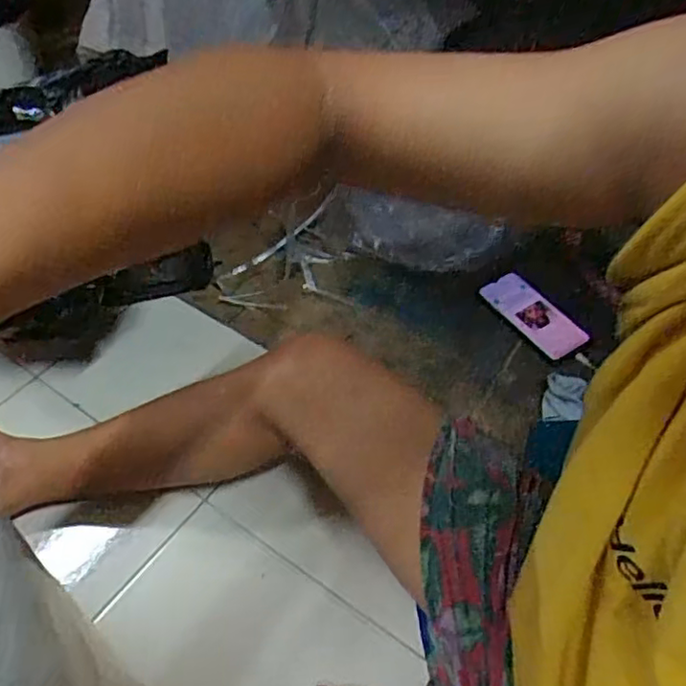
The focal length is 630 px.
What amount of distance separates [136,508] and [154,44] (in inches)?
35.97

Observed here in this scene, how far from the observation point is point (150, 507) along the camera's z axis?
719mm

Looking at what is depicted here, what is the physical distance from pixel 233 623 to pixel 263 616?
0.030 metres

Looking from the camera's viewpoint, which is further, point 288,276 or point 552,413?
point 288,276

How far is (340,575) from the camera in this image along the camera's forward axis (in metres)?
0.656

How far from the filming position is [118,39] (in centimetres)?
116.9

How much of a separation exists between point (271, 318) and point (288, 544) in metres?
0.329

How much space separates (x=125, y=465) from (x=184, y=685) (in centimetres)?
21.3

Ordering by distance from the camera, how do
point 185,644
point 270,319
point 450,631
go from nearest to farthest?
1. point 450,631
2. point 185,644
3. point 270,319

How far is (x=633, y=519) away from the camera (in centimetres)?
28.8

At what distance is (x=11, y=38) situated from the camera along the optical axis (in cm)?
120.5

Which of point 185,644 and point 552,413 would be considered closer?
point 185,644

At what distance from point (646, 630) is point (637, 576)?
3.0 centimetres

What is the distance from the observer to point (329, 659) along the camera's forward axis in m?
0.611

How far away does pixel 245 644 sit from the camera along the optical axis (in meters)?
0.616

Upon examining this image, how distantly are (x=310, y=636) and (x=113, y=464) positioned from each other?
10.21 inches

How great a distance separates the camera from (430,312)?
904 millimetres

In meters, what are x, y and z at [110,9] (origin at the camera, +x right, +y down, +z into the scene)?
(-0.403, -0.579, 1.096)

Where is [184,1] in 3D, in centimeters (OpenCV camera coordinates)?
(-29.1, -62.8, 116.1)

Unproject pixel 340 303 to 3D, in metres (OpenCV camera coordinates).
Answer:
(-0.003, -0.057, 0.908)

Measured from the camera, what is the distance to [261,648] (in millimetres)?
616

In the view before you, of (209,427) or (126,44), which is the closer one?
(209,427)

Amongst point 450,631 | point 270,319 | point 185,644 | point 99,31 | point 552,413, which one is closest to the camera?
point 450,631
